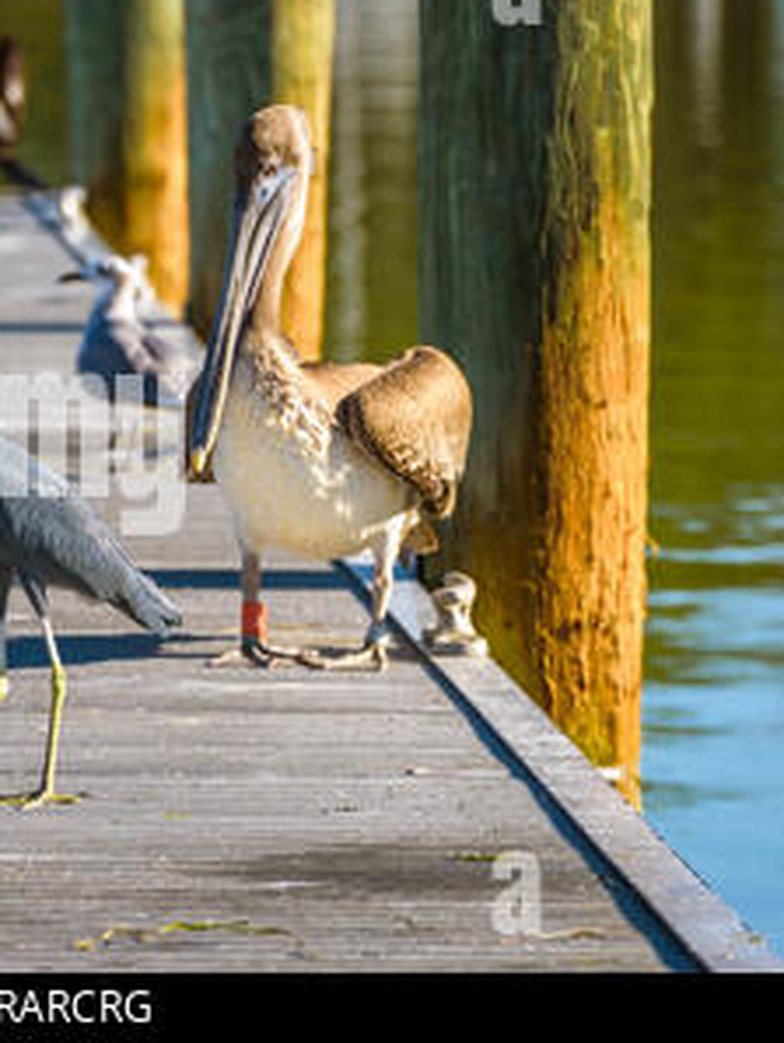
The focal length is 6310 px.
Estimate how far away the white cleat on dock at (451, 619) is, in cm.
1531.2
